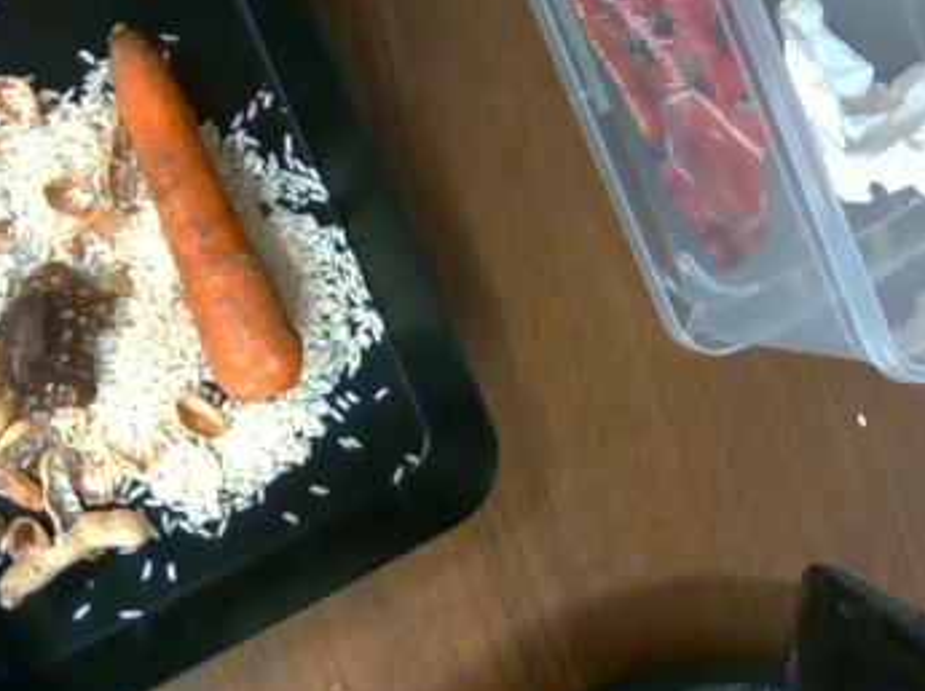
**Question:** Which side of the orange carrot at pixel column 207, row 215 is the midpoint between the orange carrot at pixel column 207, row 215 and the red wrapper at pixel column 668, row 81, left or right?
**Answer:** Right

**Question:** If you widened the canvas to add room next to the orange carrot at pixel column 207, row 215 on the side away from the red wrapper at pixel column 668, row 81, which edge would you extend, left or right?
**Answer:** Left

